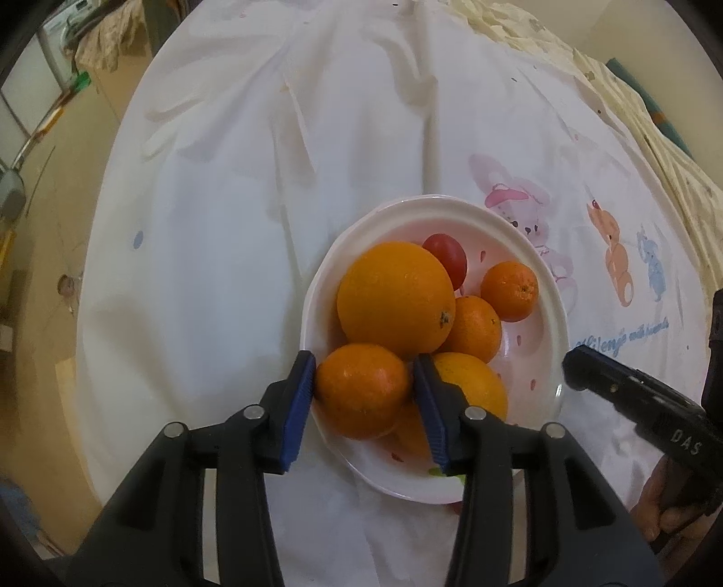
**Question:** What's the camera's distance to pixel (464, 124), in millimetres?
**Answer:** Roughly 236 mm from the viewpoint.

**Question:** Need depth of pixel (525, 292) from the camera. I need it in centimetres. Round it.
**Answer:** The camera is 16 cm from pixel (525, 292).

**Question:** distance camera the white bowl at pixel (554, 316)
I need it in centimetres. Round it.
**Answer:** I'd estimate 18 cm.

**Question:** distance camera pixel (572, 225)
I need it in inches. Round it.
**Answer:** About 9 in from the camera.

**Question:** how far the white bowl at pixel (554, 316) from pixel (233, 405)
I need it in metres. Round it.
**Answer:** My estimate is 0.23 m.

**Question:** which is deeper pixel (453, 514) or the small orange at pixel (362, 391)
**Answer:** Looks like pixel (453, 514).

